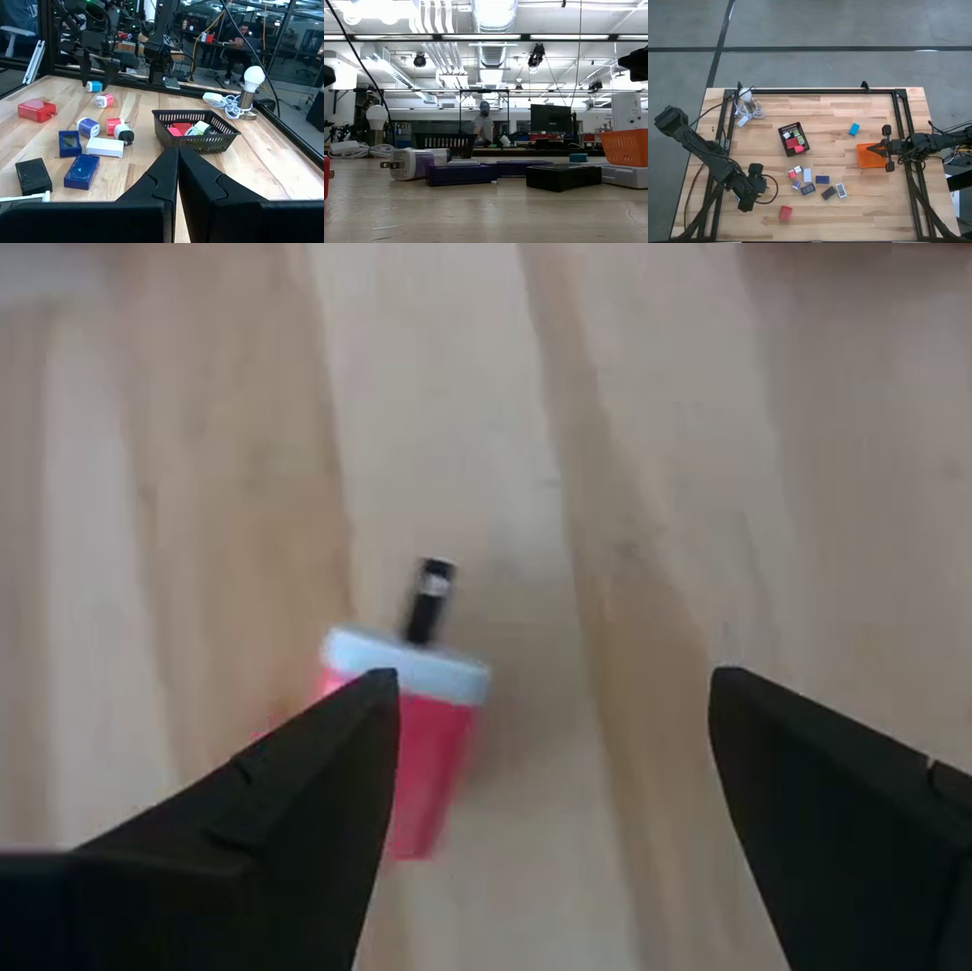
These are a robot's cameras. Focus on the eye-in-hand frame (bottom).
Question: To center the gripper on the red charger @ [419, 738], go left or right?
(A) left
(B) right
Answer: A

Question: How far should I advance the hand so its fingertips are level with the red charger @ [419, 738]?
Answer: 0.008 m

